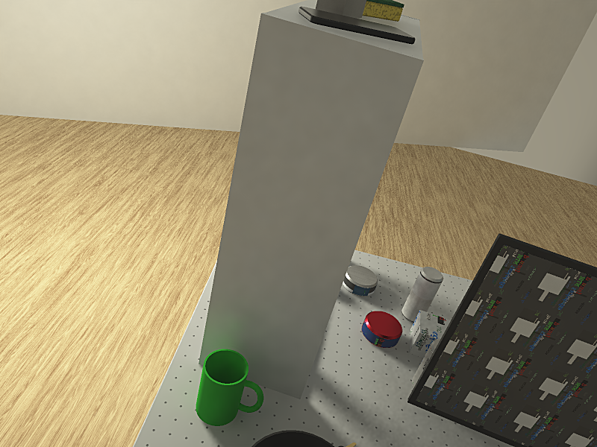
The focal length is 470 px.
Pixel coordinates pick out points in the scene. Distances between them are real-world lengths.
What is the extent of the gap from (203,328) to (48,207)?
6.951 feet

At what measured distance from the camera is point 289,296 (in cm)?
73.6

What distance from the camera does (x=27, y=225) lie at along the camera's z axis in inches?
97.01

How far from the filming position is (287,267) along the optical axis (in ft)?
2.33

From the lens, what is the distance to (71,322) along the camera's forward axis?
78.71 inches

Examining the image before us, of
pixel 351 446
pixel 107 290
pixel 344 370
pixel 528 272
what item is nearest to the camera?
pixel 528 272

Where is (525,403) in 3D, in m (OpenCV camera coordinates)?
(0.317, 0.251, 0.650)

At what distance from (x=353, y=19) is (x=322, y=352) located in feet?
2.06

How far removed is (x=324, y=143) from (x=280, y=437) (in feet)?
1.40

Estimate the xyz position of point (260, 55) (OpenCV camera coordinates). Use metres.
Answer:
(-0.046, -0.205, 0.567)

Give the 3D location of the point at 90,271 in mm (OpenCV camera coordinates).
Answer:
(-1018, 236, 2284)

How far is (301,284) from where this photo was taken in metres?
0.72

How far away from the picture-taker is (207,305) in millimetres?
988

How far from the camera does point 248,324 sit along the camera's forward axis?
782mm

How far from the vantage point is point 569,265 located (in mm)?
545

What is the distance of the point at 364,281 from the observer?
3.714ft

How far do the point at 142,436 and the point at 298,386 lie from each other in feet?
0.87

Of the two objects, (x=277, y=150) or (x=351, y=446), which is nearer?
(x=277, y=150)

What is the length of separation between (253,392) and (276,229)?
0.33 metres

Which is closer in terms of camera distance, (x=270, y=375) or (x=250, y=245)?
(x=250, y=245)

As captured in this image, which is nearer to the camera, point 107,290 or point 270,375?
point 270,375

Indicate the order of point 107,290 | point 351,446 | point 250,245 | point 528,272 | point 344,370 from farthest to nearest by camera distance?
point 107,290
point 344,370
point 351,446
point 250,245
point 528,272

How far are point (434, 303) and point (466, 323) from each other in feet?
1.90
